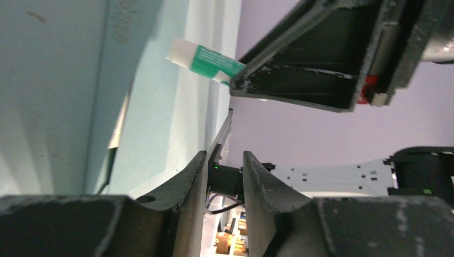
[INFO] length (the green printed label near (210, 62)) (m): 0.031
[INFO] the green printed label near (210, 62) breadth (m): 0.018
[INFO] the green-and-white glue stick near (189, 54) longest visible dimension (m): 0.048
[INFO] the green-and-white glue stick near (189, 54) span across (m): 0.018
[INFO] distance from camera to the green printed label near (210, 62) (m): 0.158
